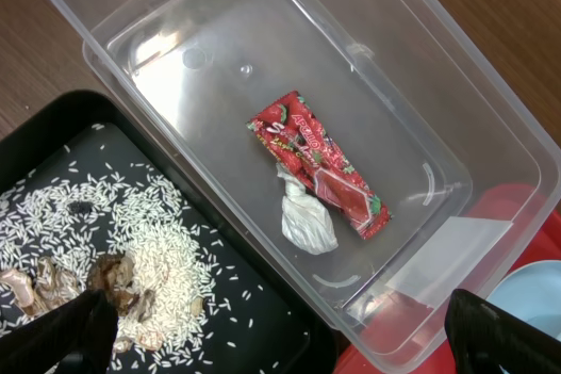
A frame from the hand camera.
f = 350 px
### Ignoring left-right and up-down, how far ahead of the fingers along the gripper's axis is the red snack wrapper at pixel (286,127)?
[a] 0.114 m [b] 0.202 m
b

### Estimate the left/right move needed to align the gripper with the red snack wrapper.
right by 0.004 m

### Is the TCP nearer the red tray at pixel (559,244) or the black tray at pixel (31,148)?
[a] the red tray [b] the black tray
b

